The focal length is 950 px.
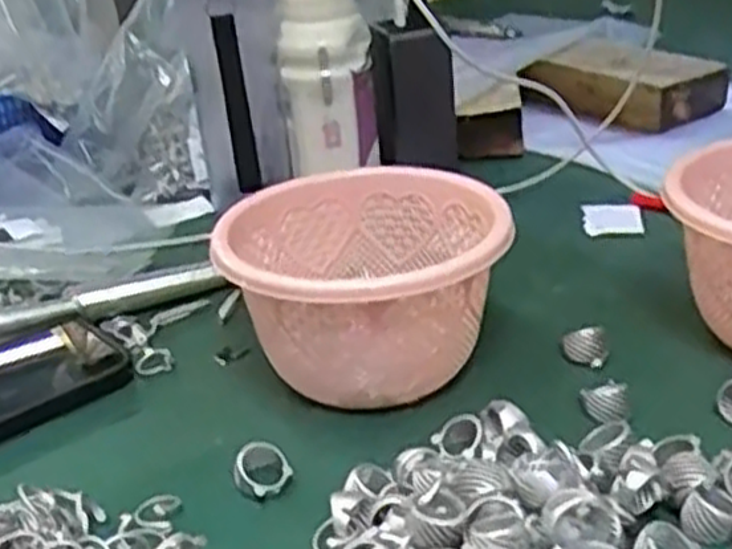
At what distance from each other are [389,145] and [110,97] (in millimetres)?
251

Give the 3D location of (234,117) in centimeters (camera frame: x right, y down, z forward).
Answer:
(-9.3, -11.1, 67.0)

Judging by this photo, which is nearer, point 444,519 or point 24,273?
point 444,519

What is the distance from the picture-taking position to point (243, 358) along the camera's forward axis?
0.546m

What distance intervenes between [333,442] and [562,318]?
0.153m

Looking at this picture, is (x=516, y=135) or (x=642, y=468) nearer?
(x=642, y=468)

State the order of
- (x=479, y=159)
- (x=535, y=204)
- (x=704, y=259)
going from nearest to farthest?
(x=704, y=259) < (x=535, y=204) < (x=479, y=159)

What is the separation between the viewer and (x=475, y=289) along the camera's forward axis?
0.464 meters

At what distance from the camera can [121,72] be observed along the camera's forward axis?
0.795 metres

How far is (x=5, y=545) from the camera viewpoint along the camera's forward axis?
1.159 ft

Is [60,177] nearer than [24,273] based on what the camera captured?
No

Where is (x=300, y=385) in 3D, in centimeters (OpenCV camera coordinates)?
(-3.4, 5.7, 48.7)

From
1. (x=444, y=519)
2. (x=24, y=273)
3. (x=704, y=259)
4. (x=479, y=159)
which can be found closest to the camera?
(x=444, y=519)

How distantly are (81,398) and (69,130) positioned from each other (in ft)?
1.238

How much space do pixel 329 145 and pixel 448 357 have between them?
0.261 metres

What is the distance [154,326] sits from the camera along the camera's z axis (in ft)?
1.910

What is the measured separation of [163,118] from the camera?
31.93 inches

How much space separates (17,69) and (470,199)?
47.3cm

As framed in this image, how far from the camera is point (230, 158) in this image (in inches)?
27.39

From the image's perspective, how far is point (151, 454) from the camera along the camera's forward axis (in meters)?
0.461

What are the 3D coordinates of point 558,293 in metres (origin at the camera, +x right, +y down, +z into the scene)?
(0.114, 0.011, 0.563)

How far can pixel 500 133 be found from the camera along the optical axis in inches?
31.20

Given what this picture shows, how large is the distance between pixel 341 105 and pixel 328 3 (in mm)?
72
